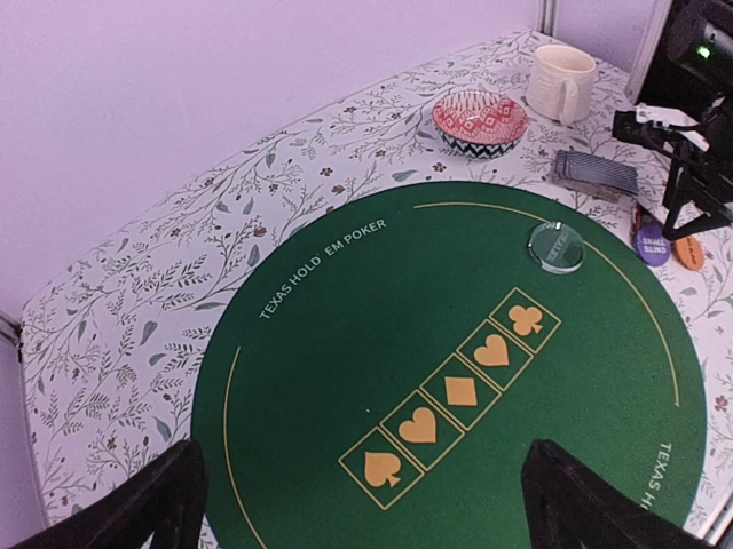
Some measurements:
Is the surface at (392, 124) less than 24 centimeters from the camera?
no

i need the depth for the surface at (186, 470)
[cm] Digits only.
8.2

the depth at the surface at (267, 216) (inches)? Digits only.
17.9

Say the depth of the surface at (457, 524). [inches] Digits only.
9.6

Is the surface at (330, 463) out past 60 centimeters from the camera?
no

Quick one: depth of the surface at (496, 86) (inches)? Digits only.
21.9

